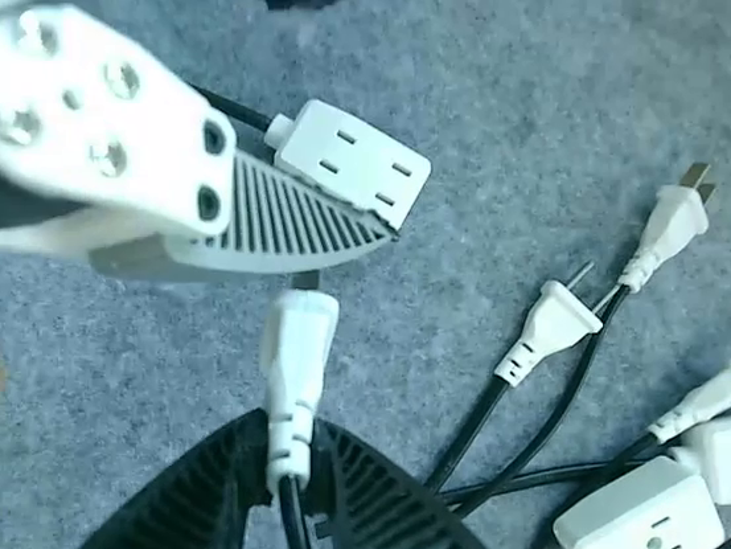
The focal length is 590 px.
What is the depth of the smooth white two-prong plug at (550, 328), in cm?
20.4
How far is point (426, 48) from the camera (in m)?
0.226
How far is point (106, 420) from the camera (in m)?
0.202
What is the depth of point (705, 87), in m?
0.236
